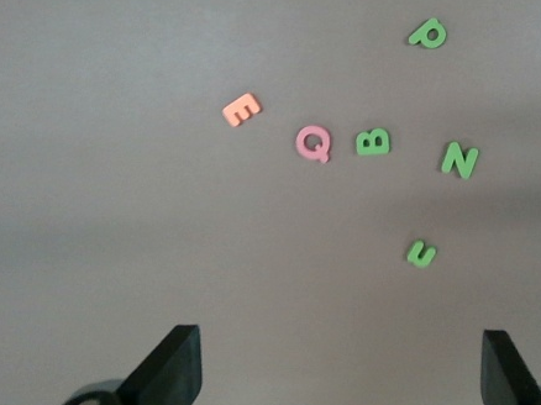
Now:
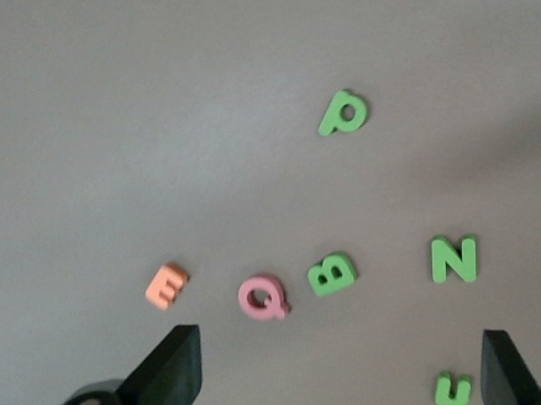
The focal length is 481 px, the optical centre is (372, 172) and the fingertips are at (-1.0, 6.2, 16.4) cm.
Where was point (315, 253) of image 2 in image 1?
[367, 123]
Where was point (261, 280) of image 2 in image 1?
[319, 130]
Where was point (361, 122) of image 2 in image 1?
[438, 44]
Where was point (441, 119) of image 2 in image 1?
[489, 63]
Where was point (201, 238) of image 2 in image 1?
[285, 84]
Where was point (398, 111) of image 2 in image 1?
[464, 47]
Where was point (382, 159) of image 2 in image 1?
[440, 75]
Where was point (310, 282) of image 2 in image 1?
[356, 142]
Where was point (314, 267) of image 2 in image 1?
[363, 132]
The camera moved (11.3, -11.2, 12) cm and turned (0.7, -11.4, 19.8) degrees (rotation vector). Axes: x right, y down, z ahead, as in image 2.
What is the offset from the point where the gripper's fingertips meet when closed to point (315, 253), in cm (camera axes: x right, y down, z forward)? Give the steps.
Match in image 1: (367, 123)
Lens distortion: small
With the camera's turn undone = (367, 123) rotated by (-0.7, 11.4, -19.8) degrees = (446, 116)
Parallax in y = 116 - 253 = -137 px
Pixels from centre = 116 - 172 = -56 px
Depth = (focal length × move down - pixels from centre × move ahead) / parallax = (481 × (-11.2) - (-56) × 12) / (-137) = (-5387.2 - (-672)) / (-137) = -4715.2 / (-137) = 34.4 cm
Right of the camera = (x - centre x) × depth / focal length = (315 - 372) × 34.4 / 481 = -4.1 cm
Down from the camera = (y - centre y) × depth / focal length = (253 - 172) × 34.4 / 481 = 5.8 cm
From the fingertips = (right, down, depth) - fingertips = (-4.1, 5.8, 34.4) - (-1.0, 6.2, 16.4) = (-3.1, -0.4, 18.0) cm
Would the fingertips close on that exact spot? no
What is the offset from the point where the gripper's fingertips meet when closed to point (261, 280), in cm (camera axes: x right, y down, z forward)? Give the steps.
Match in image 1: (319, 130)
Lens distortion: small
With the camera's turn undone = (319, 130) rotated by (-0.7, 11.4, -19.8) degrees = (403, 140)
Parallax in x = 403 - 261 = 142 px
Pixels from centre = 403 - 372 = 31 px
Depth = (focal length × move right - pixels from centre × move ahead) / parallax = (481 × 11.3 - 31 × 12) / 142 = (5435.3 - 372) / 142 = 5063.3 / 142 = 35.7 cm
Right of the camera = (x - centre x) × depth / focal length = (261 - 372) × 35.7 / 481 = -8.2 cm
Down from the camera = (y - centre y) × depth / focal length = (280 - 172) × 35.7 / 481 = 8.0 cm
From the fingertips = (right, down, depth) - fingertips = (-8.2, 8.0, 35.7) - (-1.0, 6.2, 16.4) = (-7.2, 1.8, 19.3) cm
Would the fingertips close on that exact spot? no
